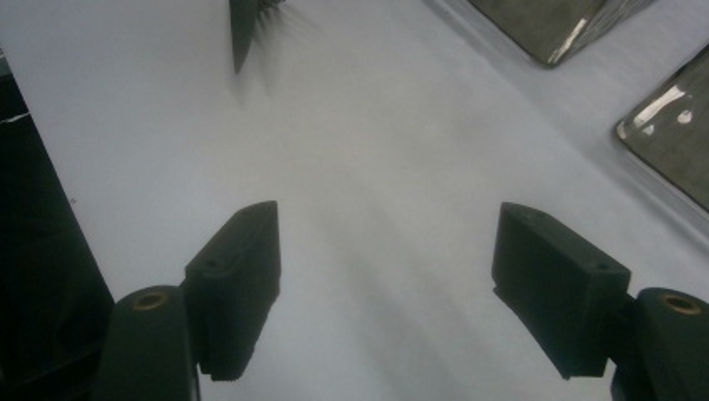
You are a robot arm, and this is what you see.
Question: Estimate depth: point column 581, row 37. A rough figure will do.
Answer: 0.20 m

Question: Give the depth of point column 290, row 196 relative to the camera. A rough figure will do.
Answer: 0.19 m

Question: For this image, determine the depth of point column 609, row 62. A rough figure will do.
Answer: 0.23 m

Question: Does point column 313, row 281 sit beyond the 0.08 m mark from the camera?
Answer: Yes

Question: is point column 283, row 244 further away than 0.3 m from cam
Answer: No

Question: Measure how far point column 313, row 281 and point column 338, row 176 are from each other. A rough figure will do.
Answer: 0.06 m

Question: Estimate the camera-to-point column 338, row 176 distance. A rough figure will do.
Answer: 0.19 m

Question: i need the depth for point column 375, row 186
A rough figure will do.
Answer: 0.19 m

